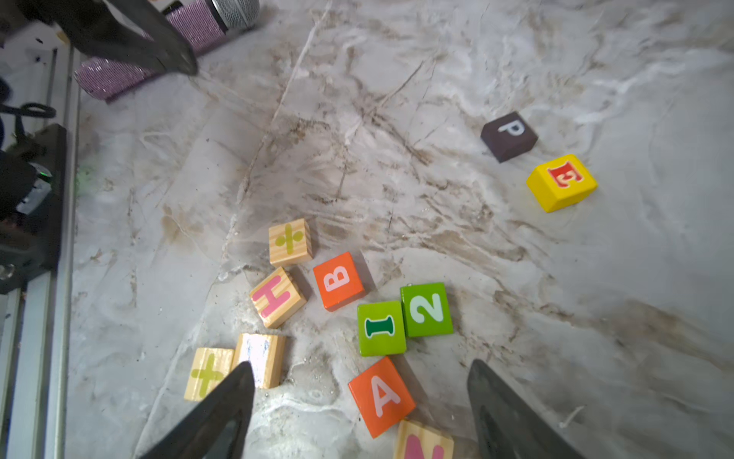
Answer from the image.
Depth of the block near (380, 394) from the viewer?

14.9 centimetres

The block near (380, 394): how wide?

2.9 centimetres

